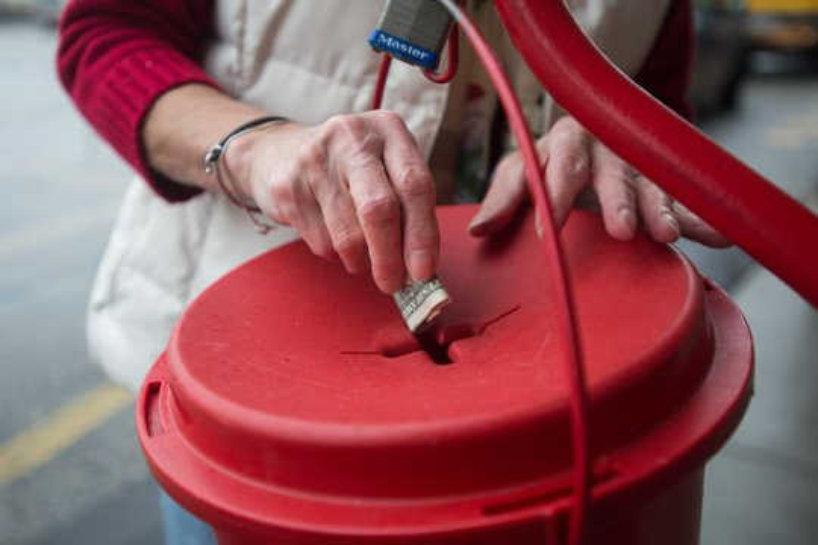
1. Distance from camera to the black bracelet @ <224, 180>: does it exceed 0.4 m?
yes
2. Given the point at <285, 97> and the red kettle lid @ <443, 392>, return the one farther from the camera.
That's the point at <285, 97>.
